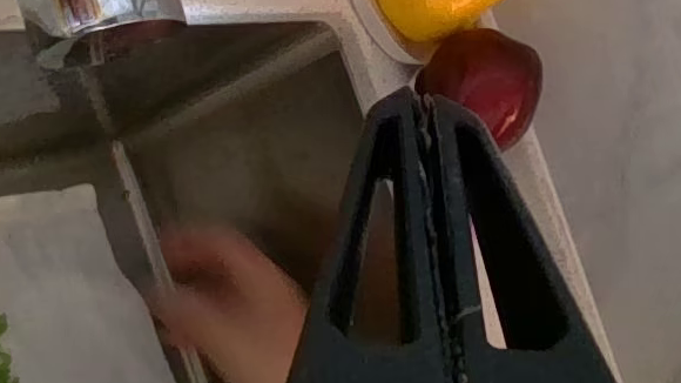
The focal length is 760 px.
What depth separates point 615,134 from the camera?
1.639 feet

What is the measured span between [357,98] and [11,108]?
0.619 feet

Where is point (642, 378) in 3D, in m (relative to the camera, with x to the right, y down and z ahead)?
(0.209, 0.130, 0.527)

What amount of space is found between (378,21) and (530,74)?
0.319 feet

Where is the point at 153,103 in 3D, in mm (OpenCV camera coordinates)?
(-119, -56, 478)

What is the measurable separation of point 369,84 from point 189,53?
0.11m

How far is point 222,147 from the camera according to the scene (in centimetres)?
51.3

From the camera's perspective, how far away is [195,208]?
0.54 m

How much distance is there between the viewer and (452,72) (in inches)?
17.59

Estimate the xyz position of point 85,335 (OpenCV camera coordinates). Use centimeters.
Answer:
(-17.0, 9.5, 50.7)

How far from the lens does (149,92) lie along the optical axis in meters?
0.45

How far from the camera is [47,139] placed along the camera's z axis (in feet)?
1.51

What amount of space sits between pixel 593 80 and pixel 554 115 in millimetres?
36

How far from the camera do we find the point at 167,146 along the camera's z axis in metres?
0.54

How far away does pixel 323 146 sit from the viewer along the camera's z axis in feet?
1.54

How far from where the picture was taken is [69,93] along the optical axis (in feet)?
1.27
